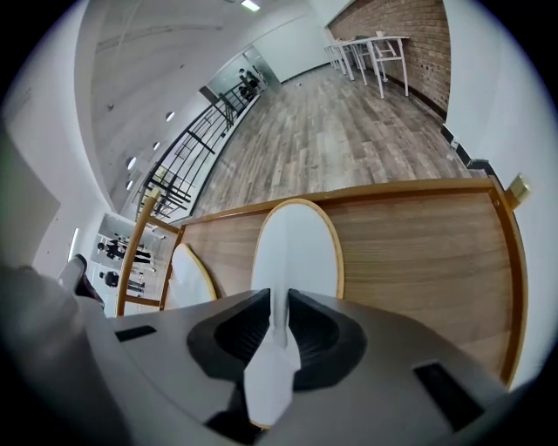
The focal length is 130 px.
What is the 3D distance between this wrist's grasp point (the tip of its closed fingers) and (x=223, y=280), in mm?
124

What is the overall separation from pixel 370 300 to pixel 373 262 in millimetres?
34

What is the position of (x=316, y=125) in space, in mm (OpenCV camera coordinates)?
(468, -1203, 1313)

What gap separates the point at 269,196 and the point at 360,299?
119.5cm

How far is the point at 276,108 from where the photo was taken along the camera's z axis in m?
2.299

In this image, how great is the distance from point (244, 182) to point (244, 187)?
0.326 feet

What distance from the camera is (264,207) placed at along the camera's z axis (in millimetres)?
193

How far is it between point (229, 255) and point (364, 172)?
3.338 ft

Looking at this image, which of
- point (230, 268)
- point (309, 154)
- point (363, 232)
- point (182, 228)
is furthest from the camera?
point (309, 154)

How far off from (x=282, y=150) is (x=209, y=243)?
5.074ft

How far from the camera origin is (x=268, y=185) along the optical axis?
1309 mm

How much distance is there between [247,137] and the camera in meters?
2.343

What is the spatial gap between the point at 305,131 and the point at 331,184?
0.967 meters

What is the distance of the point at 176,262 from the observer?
0.289 m

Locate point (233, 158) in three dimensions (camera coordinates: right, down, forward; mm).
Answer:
(-809, -1237, 2186)

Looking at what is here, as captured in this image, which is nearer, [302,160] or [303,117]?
[302,160]

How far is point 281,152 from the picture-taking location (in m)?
1.449

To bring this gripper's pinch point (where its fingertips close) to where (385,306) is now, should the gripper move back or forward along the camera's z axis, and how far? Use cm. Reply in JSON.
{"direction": "back", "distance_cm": 2.1}

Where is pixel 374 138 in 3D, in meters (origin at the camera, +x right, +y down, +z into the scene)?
(0.823, -0.747, 0.849)

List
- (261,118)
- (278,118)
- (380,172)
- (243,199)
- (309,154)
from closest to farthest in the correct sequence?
1. (380,172)
2. (309,154)
3. (243,199)
4. (278,118)
5. (261,118)

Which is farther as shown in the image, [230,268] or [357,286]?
[230,268]

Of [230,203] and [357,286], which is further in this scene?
[230,203]

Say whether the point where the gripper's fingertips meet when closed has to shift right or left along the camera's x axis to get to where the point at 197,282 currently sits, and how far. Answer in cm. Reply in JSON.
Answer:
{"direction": "left", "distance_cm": 14.2}

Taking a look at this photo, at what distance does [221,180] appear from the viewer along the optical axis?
81.25 inches

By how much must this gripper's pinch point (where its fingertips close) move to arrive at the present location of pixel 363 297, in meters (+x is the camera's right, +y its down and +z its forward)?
(0.084, 0.011, -0.008)

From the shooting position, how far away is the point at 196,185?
2.487 meters

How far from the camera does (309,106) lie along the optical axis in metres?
1.620
